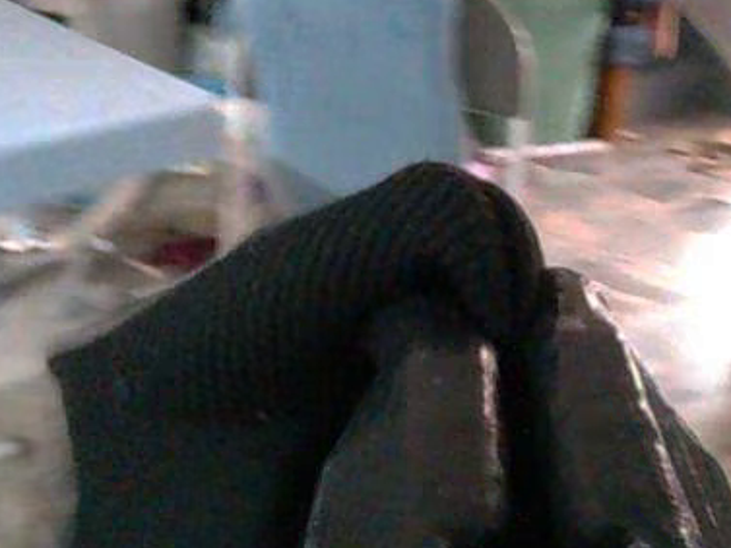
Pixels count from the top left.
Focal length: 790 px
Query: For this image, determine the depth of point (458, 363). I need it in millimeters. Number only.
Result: 74
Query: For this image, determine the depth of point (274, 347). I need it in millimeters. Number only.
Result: 90
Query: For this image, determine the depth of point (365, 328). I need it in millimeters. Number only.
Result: 86
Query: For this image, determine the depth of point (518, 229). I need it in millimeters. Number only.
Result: 86
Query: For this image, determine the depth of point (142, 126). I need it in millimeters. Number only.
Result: 546
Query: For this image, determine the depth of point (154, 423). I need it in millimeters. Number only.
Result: 100
